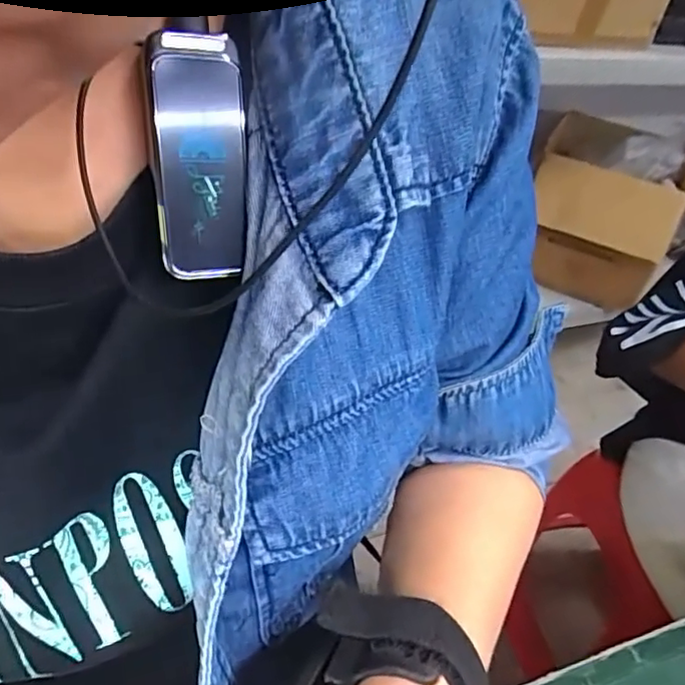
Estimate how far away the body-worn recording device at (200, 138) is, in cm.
16.5
